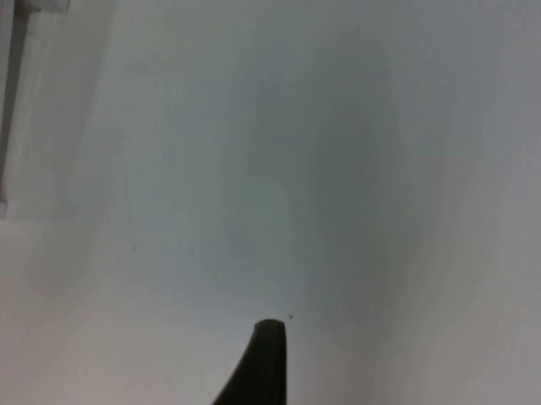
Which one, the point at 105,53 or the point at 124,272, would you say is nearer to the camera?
the point at 124,272

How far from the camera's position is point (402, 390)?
0.325 meters

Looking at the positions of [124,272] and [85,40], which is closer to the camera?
[124,272]

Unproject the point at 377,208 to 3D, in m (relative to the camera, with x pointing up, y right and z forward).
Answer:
(0.006, 0.072, 0.344)

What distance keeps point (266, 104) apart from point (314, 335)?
16.0 centimetres

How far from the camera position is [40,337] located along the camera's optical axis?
0.329 meters

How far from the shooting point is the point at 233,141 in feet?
1.155

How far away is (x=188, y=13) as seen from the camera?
0.368 m

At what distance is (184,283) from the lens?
13.20 inches

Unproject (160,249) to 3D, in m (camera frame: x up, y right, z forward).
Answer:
(-0.021, -0.072, 0.339)

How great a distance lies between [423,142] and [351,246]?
88mm

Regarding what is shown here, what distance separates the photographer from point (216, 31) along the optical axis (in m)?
0.366

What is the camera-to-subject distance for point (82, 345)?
12.92 inches

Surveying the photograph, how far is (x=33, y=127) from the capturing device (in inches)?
13.90

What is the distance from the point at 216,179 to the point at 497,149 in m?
0.191

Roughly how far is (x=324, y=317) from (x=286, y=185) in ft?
0.298

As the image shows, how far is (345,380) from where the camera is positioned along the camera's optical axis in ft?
1.067

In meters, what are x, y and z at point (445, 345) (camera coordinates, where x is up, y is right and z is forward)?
(-0.082, 0.111, 0.329)

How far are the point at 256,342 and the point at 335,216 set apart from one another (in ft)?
0.804

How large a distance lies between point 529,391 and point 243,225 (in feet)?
0.684
